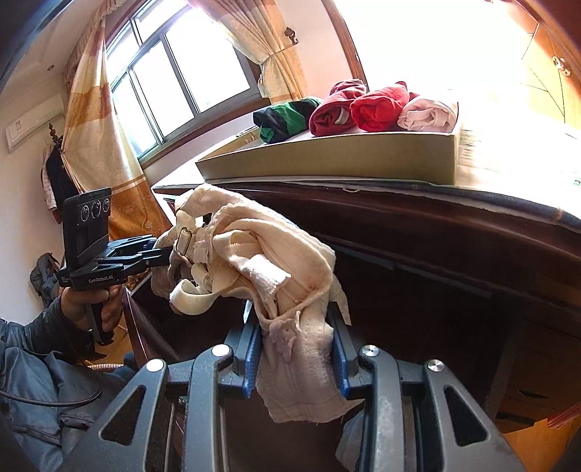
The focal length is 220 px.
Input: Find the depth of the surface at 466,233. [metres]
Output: Around 0.080 m.
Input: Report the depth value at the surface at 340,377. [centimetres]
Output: 6.9 cm from the camera.
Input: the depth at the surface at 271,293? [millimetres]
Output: Close to 90 mm.
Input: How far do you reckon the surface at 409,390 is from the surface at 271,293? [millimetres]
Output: That's roughly 66 mm.
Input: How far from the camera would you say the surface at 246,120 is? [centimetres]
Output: Roughly 111.4 cm.
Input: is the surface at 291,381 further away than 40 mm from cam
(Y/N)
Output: Y.
